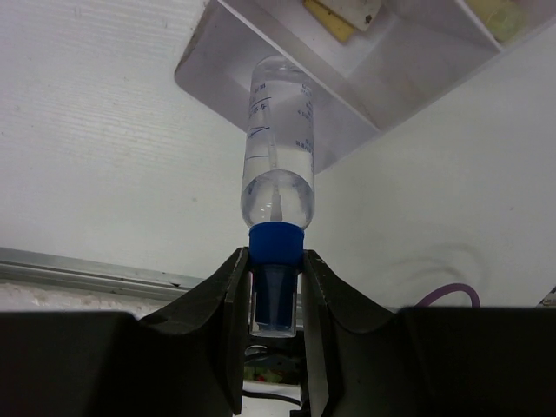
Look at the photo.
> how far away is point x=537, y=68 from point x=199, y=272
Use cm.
31.3 centimetres
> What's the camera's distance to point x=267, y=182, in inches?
5.6 inches
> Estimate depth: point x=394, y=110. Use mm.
156 millimetres
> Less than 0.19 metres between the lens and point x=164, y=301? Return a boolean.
false
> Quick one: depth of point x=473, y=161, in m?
0.265 metres
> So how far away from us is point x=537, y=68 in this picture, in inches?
8.9 inches
